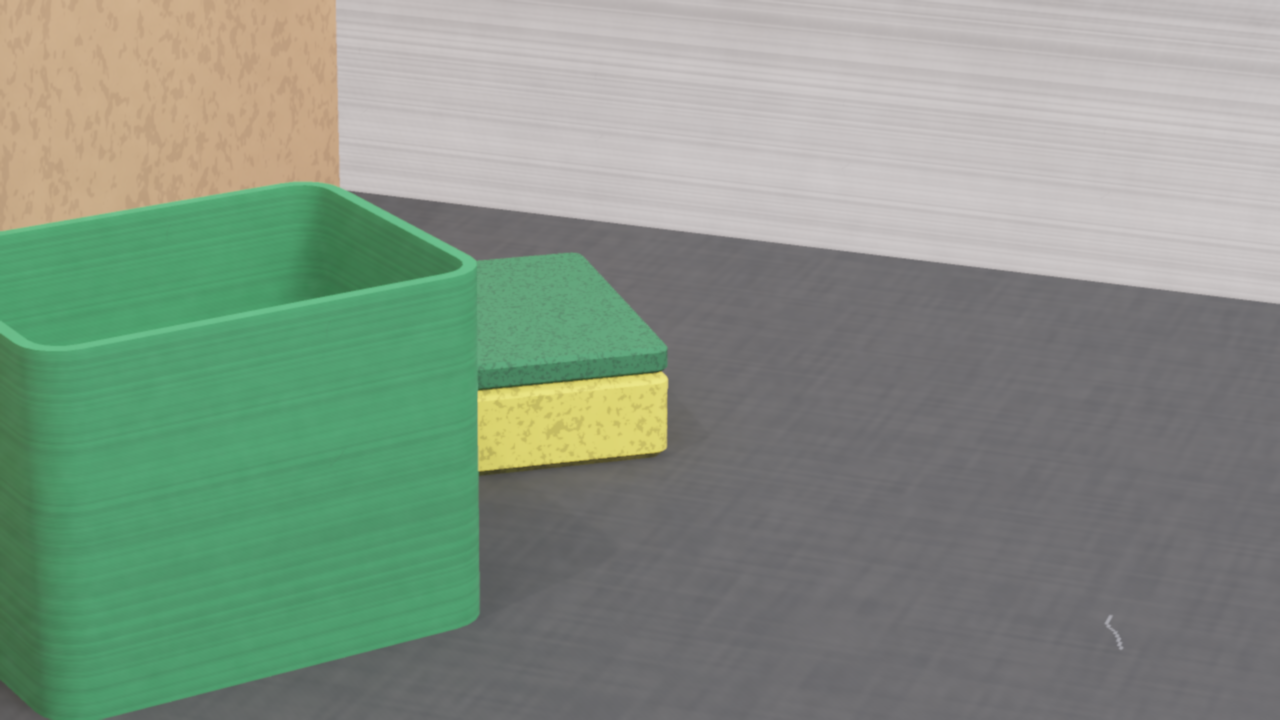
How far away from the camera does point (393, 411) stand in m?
0.619

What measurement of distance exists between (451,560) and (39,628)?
81mm

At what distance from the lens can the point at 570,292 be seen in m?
0.748

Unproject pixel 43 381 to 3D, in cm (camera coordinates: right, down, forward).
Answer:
(-10.3, 0.4, 58.1)

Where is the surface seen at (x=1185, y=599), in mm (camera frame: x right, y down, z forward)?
(106, 47, 658)

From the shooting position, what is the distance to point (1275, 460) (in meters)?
0.727

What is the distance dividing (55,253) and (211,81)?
5.61 inches

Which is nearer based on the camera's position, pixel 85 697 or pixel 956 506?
pixel 85 697

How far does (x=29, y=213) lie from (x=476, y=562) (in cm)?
13.0

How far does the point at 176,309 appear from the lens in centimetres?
66.4

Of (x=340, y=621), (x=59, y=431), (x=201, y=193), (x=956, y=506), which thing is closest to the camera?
(x=59, y=431)

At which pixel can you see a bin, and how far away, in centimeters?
[230, 444], 60.2 centimeters

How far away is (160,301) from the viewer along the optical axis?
26.03 inches

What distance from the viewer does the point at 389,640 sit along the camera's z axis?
2.079 ft

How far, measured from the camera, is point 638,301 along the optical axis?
821 millimetres

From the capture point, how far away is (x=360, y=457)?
2.027 feet

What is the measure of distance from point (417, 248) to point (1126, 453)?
177 millimetres

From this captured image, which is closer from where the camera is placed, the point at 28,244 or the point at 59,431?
the point at 59,431
